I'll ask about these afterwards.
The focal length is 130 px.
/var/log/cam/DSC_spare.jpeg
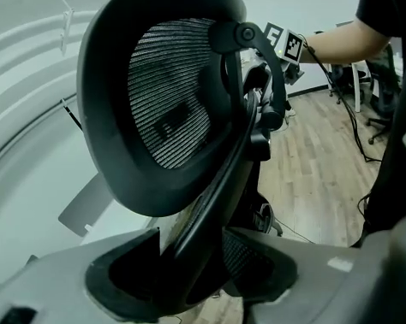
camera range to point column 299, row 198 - 100.1 cm
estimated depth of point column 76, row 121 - 87.2 cm
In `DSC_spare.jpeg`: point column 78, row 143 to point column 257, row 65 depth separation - 62.2 cm
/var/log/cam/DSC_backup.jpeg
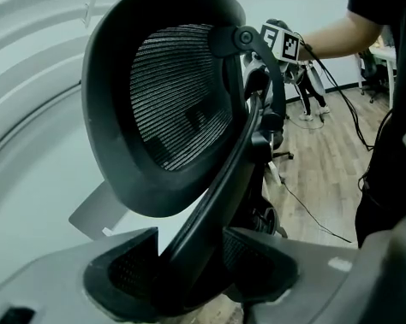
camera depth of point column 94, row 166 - 80.3 cm
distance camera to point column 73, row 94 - 67.1 cm
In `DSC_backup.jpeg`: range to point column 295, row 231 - 82.4 cm
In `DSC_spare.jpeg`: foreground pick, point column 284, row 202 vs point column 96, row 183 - point column 96, row 183
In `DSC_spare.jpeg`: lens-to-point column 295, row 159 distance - 133.2 cm
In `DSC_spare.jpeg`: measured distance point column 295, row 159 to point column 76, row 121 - 231.1 cm
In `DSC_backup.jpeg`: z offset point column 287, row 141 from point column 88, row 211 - 105.7 cm
